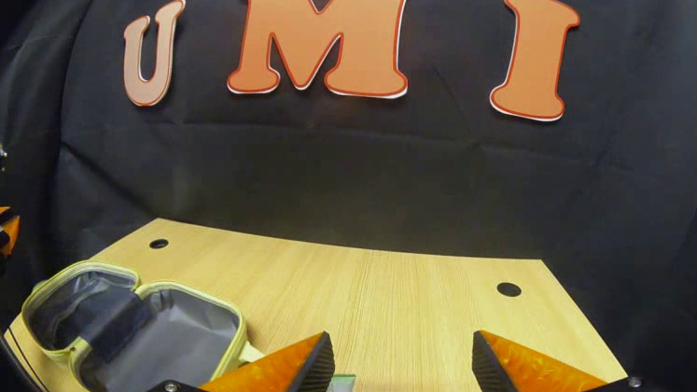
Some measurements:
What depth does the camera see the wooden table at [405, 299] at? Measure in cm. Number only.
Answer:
49
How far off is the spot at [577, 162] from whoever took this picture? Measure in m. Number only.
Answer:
0.46
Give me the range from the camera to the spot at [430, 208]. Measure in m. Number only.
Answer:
0.57
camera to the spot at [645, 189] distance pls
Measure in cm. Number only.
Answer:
43
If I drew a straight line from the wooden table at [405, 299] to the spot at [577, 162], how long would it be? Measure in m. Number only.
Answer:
0.45
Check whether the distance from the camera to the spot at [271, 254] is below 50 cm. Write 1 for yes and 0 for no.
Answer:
0
